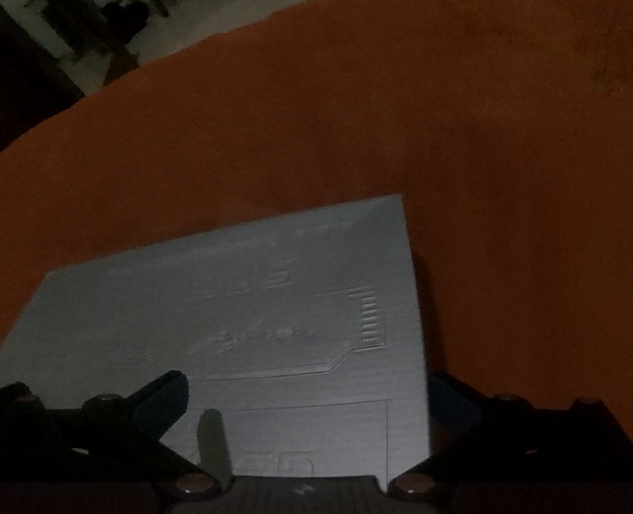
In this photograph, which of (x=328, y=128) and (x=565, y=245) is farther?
(x=328, y=128)

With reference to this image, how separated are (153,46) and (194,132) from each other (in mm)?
2071

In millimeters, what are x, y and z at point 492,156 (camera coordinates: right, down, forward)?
(171, -101, 330)

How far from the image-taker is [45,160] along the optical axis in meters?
0.576

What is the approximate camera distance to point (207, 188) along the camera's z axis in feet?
1.343

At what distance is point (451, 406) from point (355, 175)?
29.1 centimetres

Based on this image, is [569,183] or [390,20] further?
[390,20]

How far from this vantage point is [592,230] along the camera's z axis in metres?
0.276

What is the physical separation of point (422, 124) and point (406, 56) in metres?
0.122

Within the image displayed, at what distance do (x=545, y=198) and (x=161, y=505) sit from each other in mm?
361

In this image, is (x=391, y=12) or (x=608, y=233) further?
(x=391, y=12)

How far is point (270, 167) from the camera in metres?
0.395

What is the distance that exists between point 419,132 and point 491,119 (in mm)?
81

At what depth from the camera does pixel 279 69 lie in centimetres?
46.5

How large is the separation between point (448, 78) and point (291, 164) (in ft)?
0.689

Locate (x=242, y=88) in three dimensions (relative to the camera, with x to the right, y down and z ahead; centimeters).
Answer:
(-9.8, -23.1, 46.8)

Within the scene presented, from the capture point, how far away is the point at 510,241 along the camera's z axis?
295mm

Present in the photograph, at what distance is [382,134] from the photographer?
1.228 feet

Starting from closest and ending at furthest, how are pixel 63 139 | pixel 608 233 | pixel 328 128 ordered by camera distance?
pixel 608 233 < pixel 328 128 < pixel 63 139

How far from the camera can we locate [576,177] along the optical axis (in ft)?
0.979

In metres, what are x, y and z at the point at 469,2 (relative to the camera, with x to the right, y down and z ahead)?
(0.222, -0.382, 0.427)

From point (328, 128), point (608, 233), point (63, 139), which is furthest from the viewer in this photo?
point (63, 139)

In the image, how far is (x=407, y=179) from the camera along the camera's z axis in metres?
0.345
